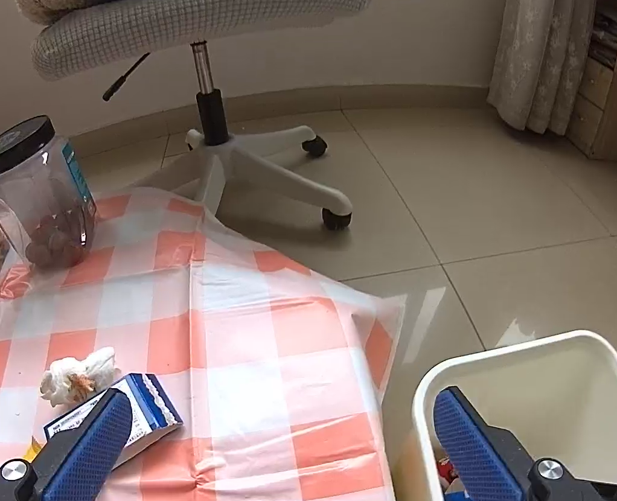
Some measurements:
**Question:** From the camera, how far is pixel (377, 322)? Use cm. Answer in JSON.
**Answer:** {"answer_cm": 35.9}

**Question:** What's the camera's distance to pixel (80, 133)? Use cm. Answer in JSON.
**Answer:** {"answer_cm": 108.1}

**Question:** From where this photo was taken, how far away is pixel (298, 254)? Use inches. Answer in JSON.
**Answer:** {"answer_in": 28.9}

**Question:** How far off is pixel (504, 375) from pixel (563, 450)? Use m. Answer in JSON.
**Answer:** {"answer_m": 0.170}

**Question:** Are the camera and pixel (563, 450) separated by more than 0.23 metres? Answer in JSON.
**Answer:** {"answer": true}

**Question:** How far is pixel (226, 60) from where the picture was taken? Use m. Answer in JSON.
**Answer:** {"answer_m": 1.068}

